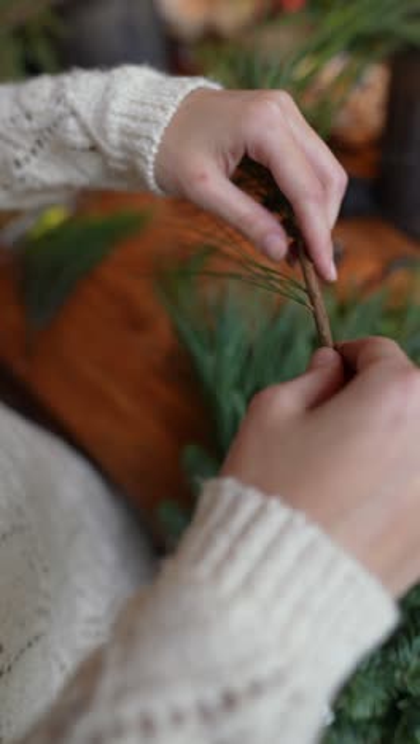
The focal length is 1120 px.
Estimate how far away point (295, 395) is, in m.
0.57
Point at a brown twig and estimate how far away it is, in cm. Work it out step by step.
Location: (315, 298)
Edge pixels: (299, 240), (330, 347)
Size in the image = √((330 − 299)² + (347 − 240)²) = 111 px
True size ≈ 6.5 cm
Distance from the camera = focal length × true size ÷ size in the image = 1120 × 6.5 ÷ 111 = 65.6 cm
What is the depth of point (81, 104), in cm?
76.5
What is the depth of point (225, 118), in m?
0.68
